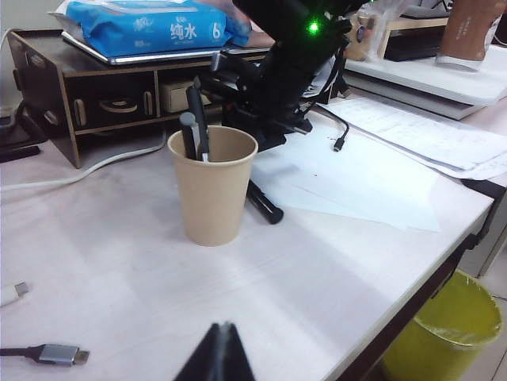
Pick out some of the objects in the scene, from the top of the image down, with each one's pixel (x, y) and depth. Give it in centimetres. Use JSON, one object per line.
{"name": "blue wet wipes pack", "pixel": [113, 28], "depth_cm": 39.2}
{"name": "black pen", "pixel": [193, 94], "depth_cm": 29.8}
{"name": "dark wooden desk organizer", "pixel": [74, 96], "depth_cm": 38.4}
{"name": "black pen", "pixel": [187, 120], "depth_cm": 28.2}
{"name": "white paper sheet", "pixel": [457, 148], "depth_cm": 57.2}
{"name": "white paper sheet", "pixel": [369, 180], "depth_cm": 46.4}
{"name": "white USB cable", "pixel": [56, 182], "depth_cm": 38.8}
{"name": "beige paper cup", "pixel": [212, 194], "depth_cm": 29.6}
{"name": "white USB cable", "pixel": [9, 294], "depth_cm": 25.8}
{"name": "yellow trash bin", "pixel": [451, 329], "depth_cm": 79.7}

